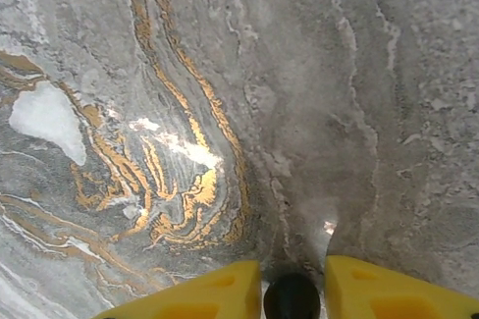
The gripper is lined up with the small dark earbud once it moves 1 mm left and 2 mm down.
